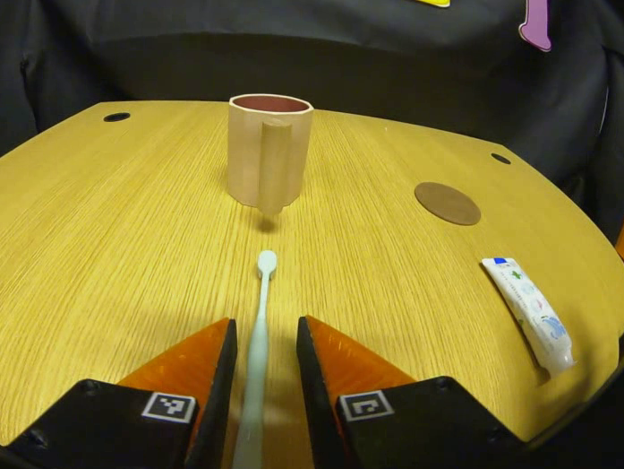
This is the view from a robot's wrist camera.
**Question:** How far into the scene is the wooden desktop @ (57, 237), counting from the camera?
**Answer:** about 16.5 cm

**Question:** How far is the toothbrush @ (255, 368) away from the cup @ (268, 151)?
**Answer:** about 15.2 cm

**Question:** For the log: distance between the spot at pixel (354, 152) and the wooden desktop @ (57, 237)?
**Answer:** about 36.4 cm

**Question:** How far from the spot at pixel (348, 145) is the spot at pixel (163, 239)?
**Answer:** about 30.0 cm

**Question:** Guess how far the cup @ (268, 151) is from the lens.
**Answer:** about 18.5 cm

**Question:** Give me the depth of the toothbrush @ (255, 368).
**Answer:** about 13.2 cm

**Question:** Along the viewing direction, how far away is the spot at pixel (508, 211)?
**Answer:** about 32.5 cm

